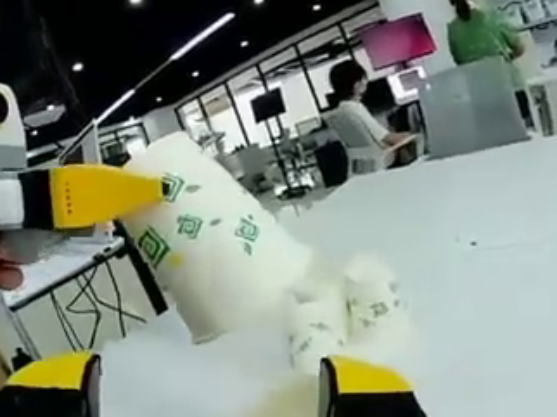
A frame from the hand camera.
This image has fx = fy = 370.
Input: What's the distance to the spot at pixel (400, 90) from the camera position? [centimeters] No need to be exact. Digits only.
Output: 287
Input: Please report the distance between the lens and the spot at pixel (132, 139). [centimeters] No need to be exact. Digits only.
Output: 519
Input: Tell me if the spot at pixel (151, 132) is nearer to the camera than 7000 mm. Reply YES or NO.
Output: YES
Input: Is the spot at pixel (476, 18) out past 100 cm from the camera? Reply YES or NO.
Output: YES
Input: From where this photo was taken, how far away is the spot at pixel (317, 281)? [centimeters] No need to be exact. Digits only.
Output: 41
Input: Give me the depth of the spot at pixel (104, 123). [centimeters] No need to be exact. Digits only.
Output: 506
